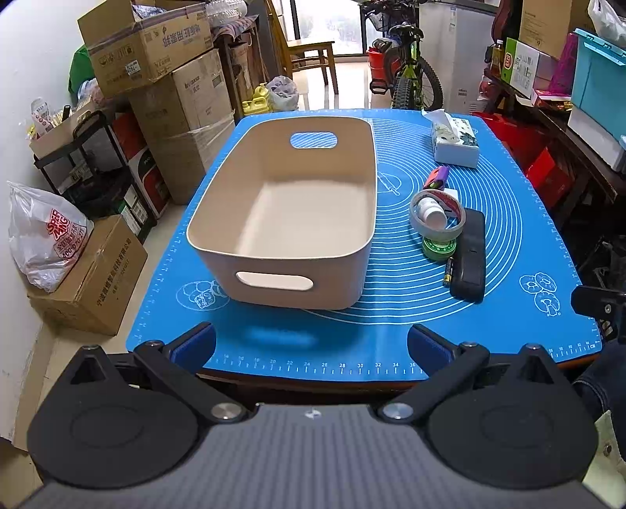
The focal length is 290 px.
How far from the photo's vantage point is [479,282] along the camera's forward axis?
0.326 metres

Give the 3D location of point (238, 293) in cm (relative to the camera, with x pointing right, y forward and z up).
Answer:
(-8.7, 33.4, -4.4)

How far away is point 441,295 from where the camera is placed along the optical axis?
1.127ft

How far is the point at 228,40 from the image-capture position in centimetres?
100.0

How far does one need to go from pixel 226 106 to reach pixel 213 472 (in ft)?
4.629

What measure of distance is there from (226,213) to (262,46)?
1.965 m

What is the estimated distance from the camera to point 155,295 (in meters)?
0.391

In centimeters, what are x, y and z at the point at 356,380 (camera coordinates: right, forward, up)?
(4.7, 29.1, -13.3)

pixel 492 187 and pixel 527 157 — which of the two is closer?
pixel 492 187

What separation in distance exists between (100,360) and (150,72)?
3.204 feet

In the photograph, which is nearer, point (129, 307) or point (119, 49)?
point (119, 49)

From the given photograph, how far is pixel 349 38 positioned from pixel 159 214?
272.3 cm

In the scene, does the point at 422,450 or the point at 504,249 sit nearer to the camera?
the point at 422,450

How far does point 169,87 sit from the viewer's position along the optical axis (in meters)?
0.814

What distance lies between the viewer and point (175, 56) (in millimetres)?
762

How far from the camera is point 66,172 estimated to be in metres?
0.879

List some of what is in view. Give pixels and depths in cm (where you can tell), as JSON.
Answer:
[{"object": "plastic bag", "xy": [43, 235]}, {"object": "battery", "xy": [449, 272], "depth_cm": 35.4}, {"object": "green round tin", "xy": [438, 248], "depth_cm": 36.9}, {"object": "blue mat", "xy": [509, 251], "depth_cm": 37.1}, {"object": "empty beige bin", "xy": [354, 251]}, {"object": "black case", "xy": [470, 260], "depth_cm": 34.8}]

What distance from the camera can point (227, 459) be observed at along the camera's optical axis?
0.043 metres
